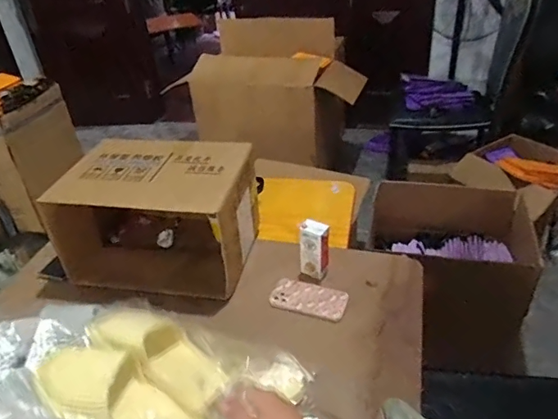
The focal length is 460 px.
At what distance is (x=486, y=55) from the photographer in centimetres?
199.9

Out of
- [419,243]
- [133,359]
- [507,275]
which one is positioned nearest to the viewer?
[133,359]

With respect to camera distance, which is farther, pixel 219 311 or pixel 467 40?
pixel 467 40

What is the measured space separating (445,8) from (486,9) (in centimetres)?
19.8

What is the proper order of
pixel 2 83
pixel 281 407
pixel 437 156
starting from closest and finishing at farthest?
1. pixel 281 407
2. pixel 2 83
3. pixel 437 156

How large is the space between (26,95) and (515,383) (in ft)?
6.331

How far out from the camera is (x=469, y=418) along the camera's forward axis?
0.976 meters

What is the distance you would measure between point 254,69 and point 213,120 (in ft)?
0.981

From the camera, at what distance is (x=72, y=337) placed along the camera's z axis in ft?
2.604

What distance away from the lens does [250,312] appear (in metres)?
1.014

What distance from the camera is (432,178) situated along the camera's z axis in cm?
203.1

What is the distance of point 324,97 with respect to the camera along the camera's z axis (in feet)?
7.710

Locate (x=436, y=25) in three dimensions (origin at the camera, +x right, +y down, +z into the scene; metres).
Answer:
(0.717, -0.840, 2.102)

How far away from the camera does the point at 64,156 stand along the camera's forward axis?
77.80 inches

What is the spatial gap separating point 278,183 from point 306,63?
2.784 ft

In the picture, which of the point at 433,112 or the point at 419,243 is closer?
the point at 419,243

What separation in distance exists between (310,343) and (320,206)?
453 mm

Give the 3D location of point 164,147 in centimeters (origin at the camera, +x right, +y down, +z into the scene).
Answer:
(-26.9, -14.6, 108.4)

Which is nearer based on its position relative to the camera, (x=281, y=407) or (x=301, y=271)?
(x=281, y=407)

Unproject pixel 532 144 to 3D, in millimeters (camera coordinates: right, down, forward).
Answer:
(1105, -283, 2014)

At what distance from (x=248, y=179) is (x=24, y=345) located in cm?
52.4

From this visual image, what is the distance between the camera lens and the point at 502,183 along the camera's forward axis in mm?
1754

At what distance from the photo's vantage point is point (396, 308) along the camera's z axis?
960 mm
